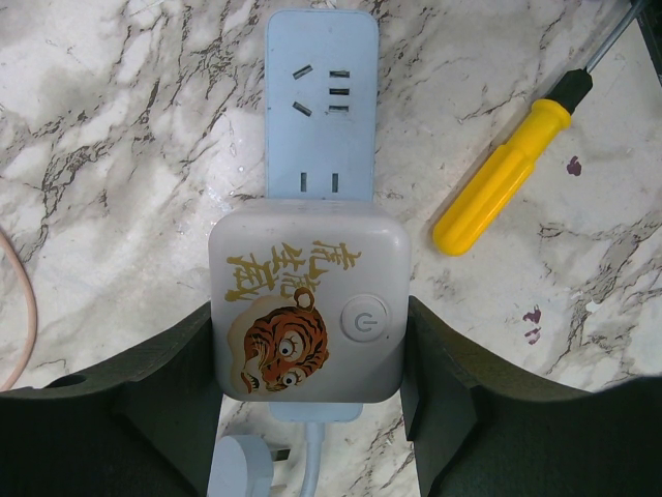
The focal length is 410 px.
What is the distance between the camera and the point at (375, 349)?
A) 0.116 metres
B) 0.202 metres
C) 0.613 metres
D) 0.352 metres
A) 0.116 metres
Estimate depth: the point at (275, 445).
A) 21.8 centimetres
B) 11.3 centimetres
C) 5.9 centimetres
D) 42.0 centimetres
A) 21.8 centimetres
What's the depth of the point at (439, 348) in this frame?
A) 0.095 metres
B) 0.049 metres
A) 0.095 metres
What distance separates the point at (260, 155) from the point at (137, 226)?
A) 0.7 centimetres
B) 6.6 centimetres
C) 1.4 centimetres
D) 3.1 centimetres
B) 6.6 centimetres
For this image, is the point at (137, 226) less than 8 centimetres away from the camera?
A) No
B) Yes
A) No
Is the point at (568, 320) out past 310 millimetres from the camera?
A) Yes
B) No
B) No
